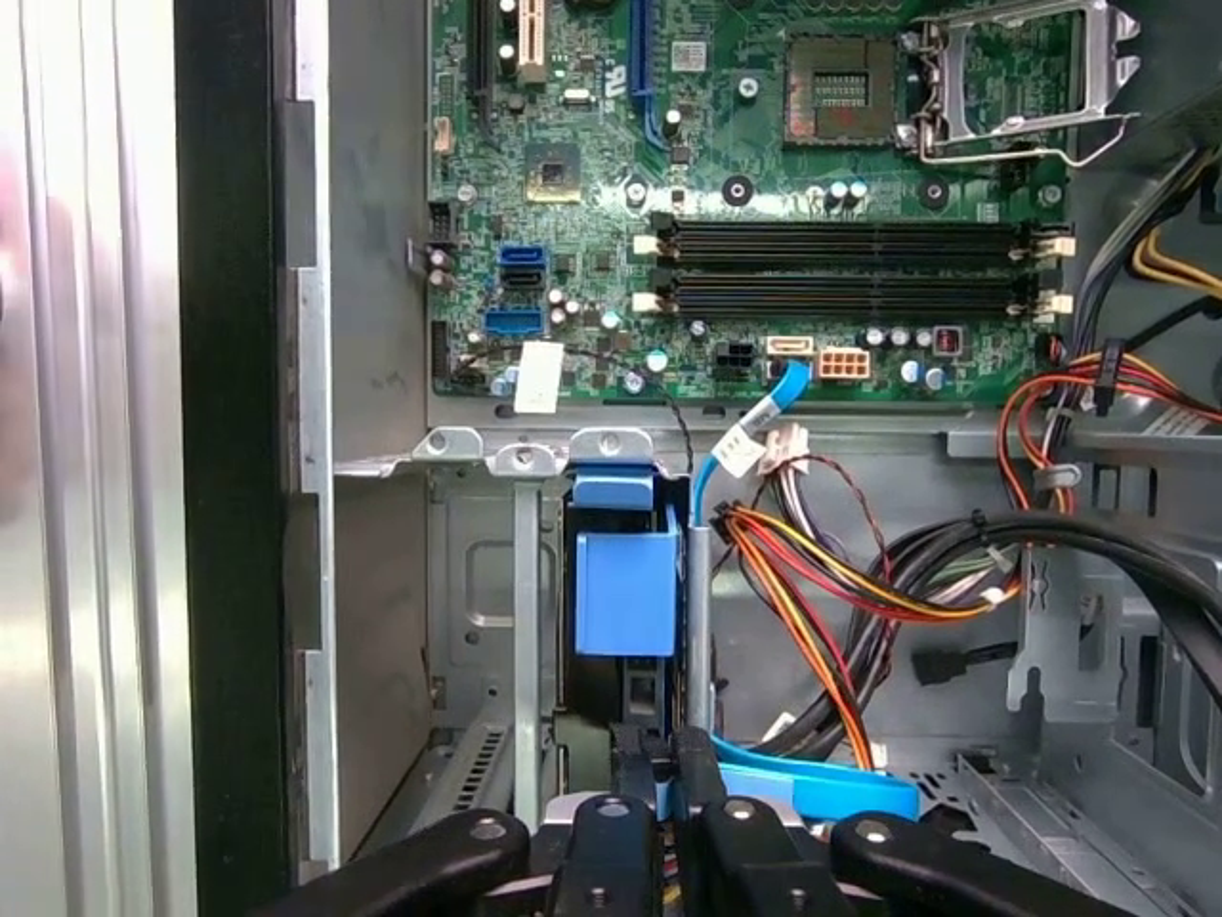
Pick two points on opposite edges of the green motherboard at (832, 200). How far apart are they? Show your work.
True span ≈ 24.4 cm
Opposite edges: (431, 197), (1065, 203)
Span in pixels = √((1065 − 431)² + (203 − 197)²) = 634 px
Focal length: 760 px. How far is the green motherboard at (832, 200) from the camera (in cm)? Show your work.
Depth = focal length × true span / span in pixels = 760 × 24.4 / 634 = 29.2 cm
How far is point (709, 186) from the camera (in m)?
0.290
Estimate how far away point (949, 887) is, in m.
0.091
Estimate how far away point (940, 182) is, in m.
0.287
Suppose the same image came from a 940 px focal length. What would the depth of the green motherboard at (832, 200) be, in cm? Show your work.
Depth = focal length × true span / span in pixels = 940 × 24.4 / 634 = 36.2 cm
